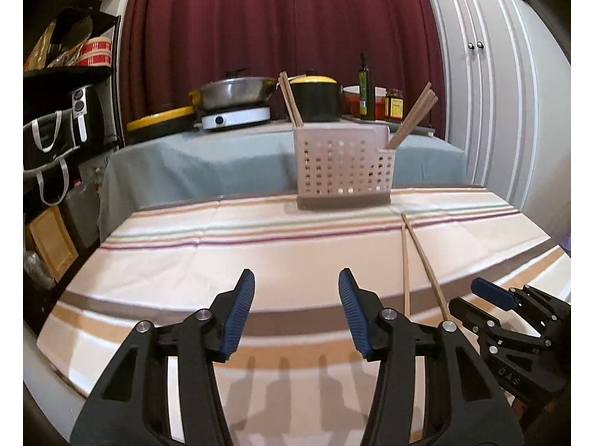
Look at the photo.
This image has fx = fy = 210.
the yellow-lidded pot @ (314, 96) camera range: 61 cm
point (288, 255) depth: 27 cm
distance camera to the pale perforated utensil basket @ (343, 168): 35 cm
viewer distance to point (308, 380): 13 cm
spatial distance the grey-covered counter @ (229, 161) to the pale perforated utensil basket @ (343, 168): 34 cm
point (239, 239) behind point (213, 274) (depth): 7 cm
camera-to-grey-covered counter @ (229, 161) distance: 54 cm
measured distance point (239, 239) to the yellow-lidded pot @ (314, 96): 56 cm
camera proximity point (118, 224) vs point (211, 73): point (118, 224)
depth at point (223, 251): 29 cm
